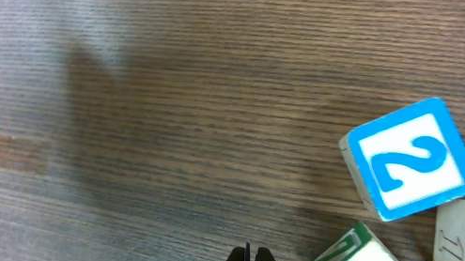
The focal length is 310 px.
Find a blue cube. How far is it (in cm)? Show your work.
Pixel: (410, 163)
Edge pixels: (389, 113), (428, 208)
Apparent size = sqrt((428 - 389)**2 + (208 - 113)**2) = 103 px
Real size ~ 3.0 cm
Depth = focal length * real size / apparent size = 310 * 3.0 / 103 = 9.0 cm
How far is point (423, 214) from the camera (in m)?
0.114
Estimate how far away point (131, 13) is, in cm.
14.4
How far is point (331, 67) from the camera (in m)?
0.124
